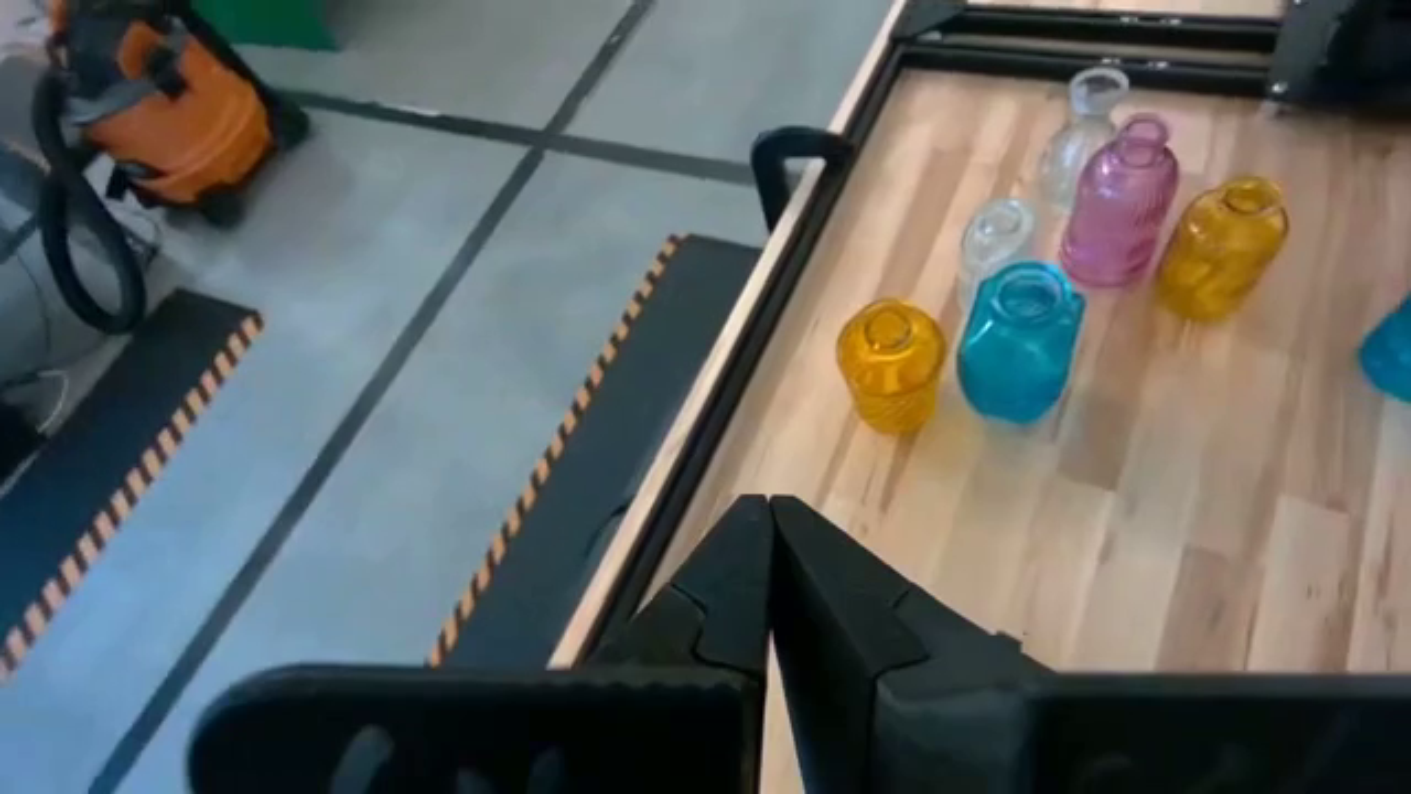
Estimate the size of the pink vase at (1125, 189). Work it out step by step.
True size ~ 12.9 cm
Opposite edges: (1092, 286), (1152, 115)
Size in pixels = sqrt((1152 - 1092)**2 + (286 - 115)**2) = 181 px
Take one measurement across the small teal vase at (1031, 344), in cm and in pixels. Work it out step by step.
True size ~ 6.4 cm
Opposite edges: (965, 328), (1073, 354)
Size in pixels = sqrt((1073 - 965)**2 + (354 - 328)**2) = 111 px
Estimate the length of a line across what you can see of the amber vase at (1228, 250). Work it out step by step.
True size ~ 6.3 cm
Opposite edges: (1182, 218), (1261, 273)
Size in pixels = sqrt((1261 - 1182)**2 + (273 - 218)**2) = 96 px
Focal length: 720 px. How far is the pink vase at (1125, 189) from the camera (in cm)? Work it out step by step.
Depth = focal length * true size / size in pixels = 720 * 12.9 / 181 = 51.3 cm
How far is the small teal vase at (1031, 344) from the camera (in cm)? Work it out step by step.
Depth = focal length * true size / size in pixels = 720 * 6.4 / 111 = 41.5 cm
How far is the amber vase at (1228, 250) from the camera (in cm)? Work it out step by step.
Depth = focal length * true size / size in pixels = 720 * 6.3 / 96 = 47.2 cm
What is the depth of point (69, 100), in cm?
217.1
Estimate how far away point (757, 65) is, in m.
2.130
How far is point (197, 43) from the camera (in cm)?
230.1
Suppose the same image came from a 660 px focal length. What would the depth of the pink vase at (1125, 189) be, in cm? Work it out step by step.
Depth = focal length * true size / size in pixels = 660 * 12.9 / 181 = 47.0 cm
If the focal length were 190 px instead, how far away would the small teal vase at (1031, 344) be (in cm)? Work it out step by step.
Depth = focal length * true size / size in pixels = 190 * 6.4 / 111 = 11.0 cm
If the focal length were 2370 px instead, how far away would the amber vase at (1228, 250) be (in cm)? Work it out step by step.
Depth = focal length * true size / size in pixels = 2370 * 6.3 / 96 = 155.5 cm
